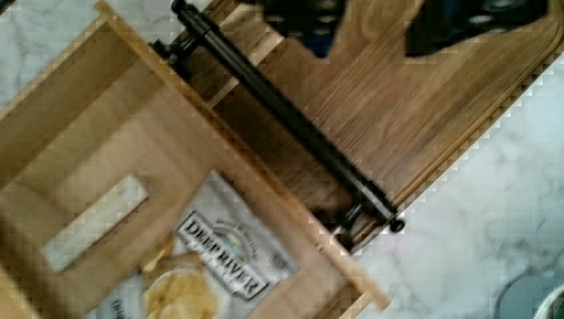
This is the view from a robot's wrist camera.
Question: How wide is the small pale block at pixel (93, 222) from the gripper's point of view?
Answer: around 31 millimeters

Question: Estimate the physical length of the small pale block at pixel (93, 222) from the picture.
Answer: around 119 millimeters

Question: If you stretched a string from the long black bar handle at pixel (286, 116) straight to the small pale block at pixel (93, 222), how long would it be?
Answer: around 214 millimeters

